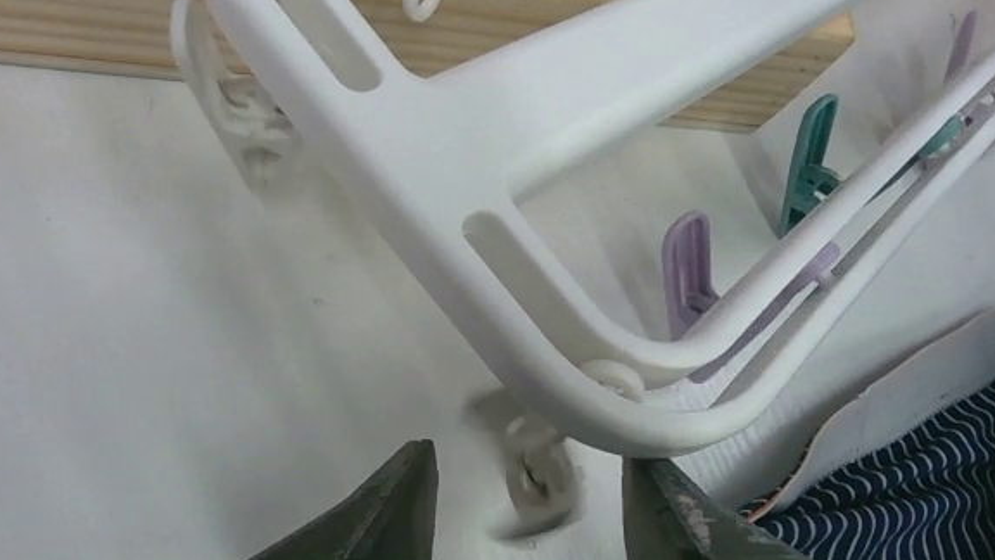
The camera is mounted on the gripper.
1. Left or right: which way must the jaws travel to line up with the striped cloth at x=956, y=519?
right
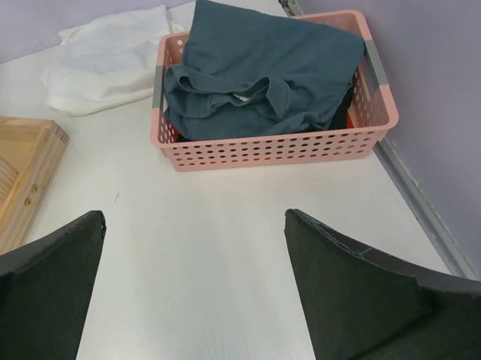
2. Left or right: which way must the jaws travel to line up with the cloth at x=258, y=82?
right
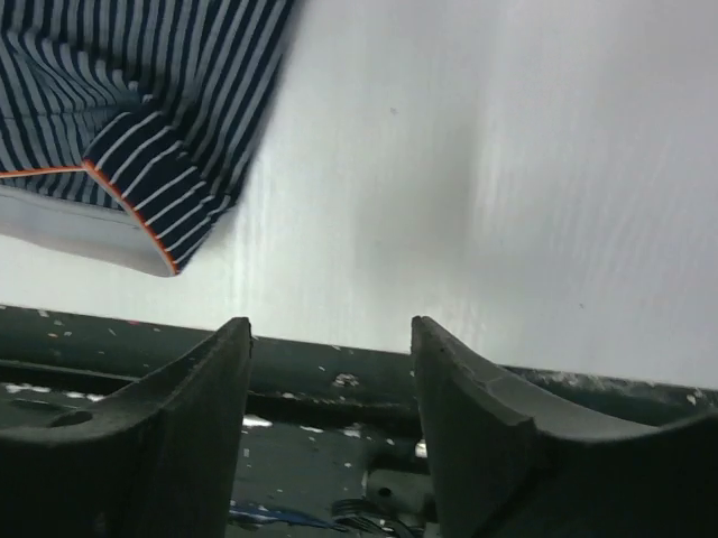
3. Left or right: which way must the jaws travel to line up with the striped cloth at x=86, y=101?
left
